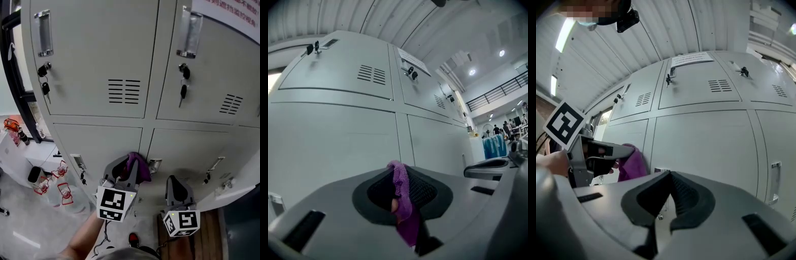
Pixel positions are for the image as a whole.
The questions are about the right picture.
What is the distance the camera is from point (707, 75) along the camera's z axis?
9.08 inches

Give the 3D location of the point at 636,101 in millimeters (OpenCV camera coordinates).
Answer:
(-128, -123, 317)

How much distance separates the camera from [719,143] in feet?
0.474

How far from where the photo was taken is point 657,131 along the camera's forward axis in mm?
218

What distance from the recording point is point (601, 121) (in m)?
2.050

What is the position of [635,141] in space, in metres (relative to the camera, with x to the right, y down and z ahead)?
(-0.096, 0.034, 0.237)

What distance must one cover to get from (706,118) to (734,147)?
3.83 inches

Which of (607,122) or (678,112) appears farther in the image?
(607,122)

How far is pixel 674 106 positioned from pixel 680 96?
0.044 meters

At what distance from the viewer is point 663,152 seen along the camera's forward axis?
0.615 feet

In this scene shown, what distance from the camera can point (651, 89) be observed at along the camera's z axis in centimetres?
31.2

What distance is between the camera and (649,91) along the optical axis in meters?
0.312

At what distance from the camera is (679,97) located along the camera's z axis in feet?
0.776

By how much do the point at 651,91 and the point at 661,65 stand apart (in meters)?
0.248

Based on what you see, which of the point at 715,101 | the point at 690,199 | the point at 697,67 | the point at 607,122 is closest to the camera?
the point at 690,199

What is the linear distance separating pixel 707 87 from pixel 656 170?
291mm

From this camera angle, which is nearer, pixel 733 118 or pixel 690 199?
pixel 690 199
